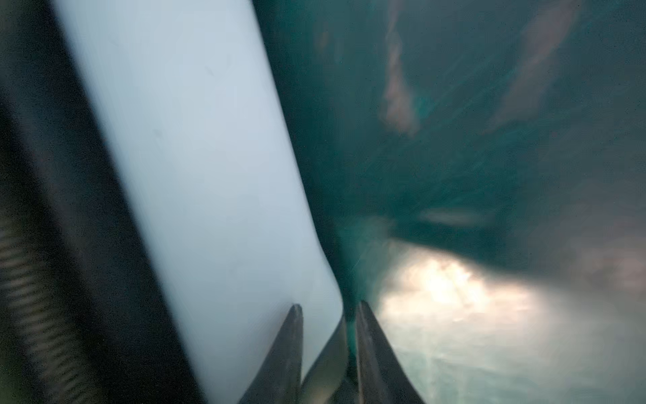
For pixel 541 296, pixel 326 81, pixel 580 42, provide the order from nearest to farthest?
pixel 580 42 → pixel 541 296 → pixel 326 81

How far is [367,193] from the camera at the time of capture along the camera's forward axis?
0.381ft

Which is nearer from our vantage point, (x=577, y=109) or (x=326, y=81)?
(x=577, y=109)

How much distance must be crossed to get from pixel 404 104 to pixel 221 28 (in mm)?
79

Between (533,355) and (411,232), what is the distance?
0.063m

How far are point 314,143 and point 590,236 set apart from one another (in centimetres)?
11.4

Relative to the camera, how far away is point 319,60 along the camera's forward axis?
0.113 metres

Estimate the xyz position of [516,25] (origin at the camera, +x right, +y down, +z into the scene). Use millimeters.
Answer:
(61, -48, 71)

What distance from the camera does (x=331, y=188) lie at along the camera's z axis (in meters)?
0.129

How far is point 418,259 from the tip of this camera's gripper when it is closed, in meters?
0.052

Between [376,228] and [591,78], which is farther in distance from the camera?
[376,228]

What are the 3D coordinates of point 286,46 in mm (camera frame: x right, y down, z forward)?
(-21, -72, 122)

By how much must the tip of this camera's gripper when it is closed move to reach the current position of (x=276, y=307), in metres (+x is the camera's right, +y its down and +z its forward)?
(-0.019, -0.003, 0.001)

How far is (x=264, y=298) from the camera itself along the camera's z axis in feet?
0.305

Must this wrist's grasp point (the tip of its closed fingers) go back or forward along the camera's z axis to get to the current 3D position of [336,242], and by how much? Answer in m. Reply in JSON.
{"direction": "forward", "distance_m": 0.042}

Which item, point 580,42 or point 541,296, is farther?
point 541,296

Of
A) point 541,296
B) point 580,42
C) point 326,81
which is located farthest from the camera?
point 326,81

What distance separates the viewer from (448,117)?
0.088 meters

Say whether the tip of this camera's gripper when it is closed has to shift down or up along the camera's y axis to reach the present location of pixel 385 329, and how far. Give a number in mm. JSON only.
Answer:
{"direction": "down", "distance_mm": 27}

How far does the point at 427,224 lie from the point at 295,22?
0.113m

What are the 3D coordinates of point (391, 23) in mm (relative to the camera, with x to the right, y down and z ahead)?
(27, -62, 91)

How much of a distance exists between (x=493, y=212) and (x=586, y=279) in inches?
1.30

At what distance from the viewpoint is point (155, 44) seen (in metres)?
0.072

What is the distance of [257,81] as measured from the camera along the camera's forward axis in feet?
0.341

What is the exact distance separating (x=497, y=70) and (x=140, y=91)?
11.7 cm

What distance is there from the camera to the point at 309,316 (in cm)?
11.0

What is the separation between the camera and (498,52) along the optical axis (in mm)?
75
